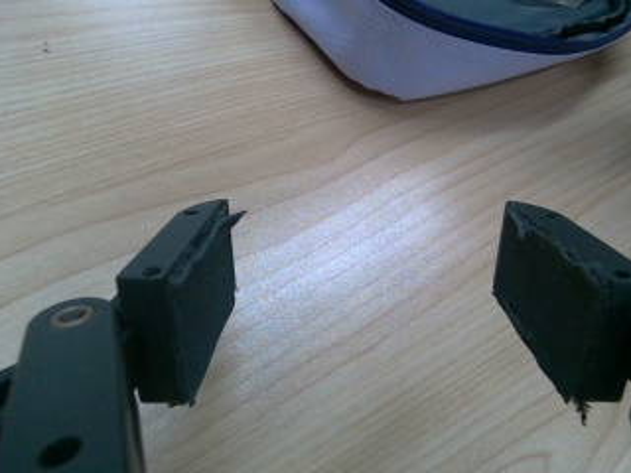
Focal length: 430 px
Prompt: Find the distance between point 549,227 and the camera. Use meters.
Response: 0.083 meters

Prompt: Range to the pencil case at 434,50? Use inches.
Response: 6.3 inches

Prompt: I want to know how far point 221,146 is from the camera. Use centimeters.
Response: 15.8 centimeters

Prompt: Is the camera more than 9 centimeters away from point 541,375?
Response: yes

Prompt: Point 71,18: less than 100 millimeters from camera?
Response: no

